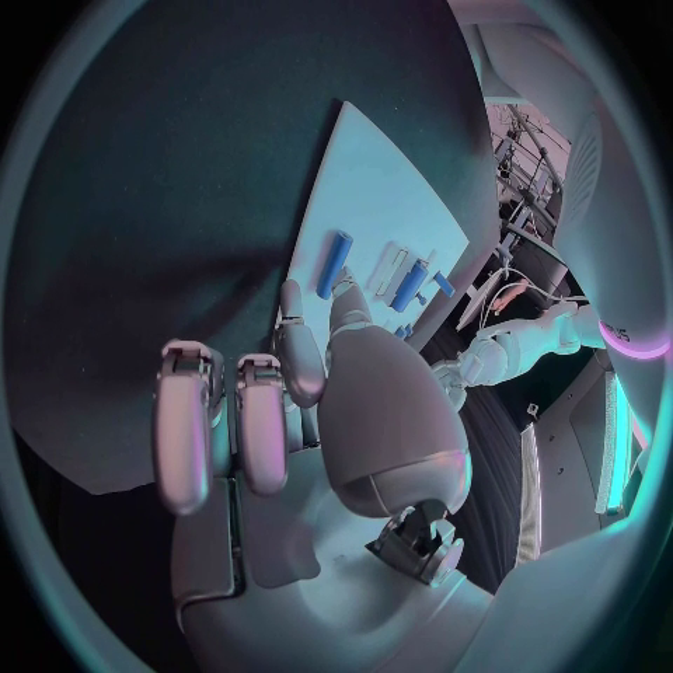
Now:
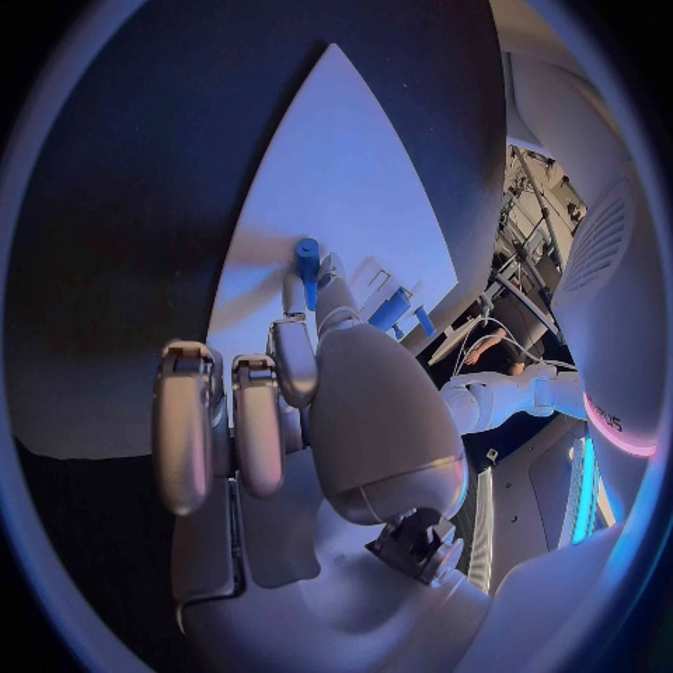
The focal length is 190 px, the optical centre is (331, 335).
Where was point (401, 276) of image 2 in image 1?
[417, 250]
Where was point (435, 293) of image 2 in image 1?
[449, 257]
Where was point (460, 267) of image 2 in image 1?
[468, 227]
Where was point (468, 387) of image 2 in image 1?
[495, 338]
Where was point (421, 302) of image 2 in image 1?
[437, 267]
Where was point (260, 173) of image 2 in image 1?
[310, 204]
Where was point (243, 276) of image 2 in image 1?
[302, 278]
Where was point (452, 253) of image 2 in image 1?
[457, 218]
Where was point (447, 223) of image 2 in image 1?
[448, 196]
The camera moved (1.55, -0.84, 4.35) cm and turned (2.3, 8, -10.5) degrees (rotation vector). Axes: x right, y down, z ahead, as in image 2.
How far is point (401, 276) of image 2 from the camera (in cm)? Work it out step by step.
Same point in image 1: (417, 250)
Lens distortion: too large to triangulate
Estimated depth ~ 20.1 cm
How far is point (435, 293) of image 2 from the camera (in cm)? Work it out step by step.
Same point in image 1: (449, 257)
Lens distortion: too large to triangulate
Estimated depth ~ 30.0 cm
